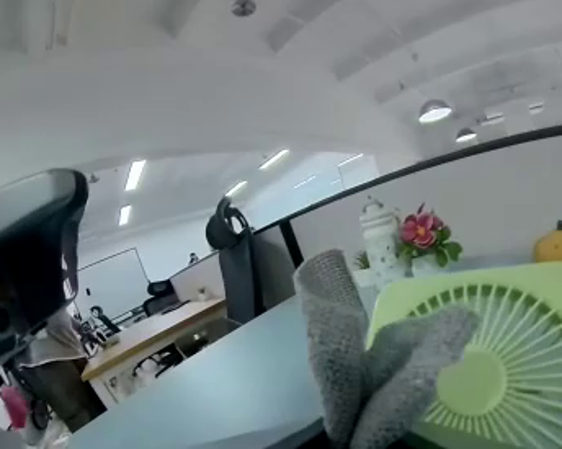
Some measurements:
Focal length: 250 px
Q1. Let me know whether point <223, 374> is farther from the camera than 30 inches. Write 1 for yes and 0 for no.
A1. 0

Q2. Please tell me the depth of point <419, 93> as seen from the camera. [inches] A rough figure will do. Reply in plain English.
A2. 179 inches, roughly.

Q3. Estimate depth: point <250, 389>. [inches] A rough figure will do. Reply in plain English.
A3. Looks like 12 inches.

